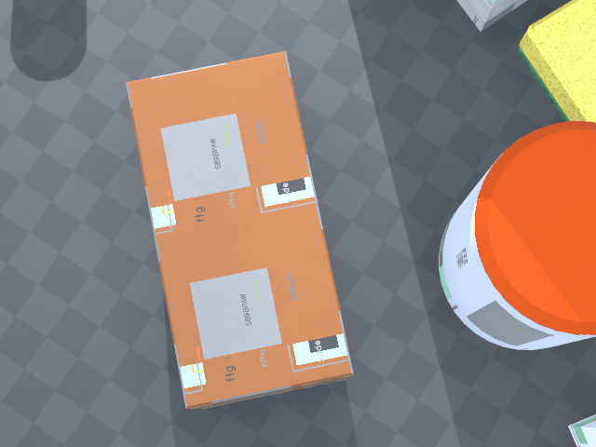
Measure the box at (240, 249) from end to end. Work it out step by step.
Real size ≈ 12.3 cm
Opposite edges: (204, 67), (270, 394)
Size in pixels = sqrt((270 - 204)^2 + (394 - 67)^2) = 334 px
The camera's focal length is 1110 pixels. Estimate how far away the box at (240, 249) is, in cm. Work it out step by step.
Distance = focal length * real size / size in pixels = 1110 * 12.3 / 334 = 40.9 cm
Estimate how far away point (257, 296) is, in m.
0.403
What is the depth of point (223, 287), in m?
0.403
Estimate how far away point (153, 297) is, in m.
0.483
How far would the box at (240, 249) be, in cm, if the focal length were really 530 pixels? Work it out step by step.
Distance = focal length * real size / size in pixels = 530 * 12.3 / 334 = 19.5 cm
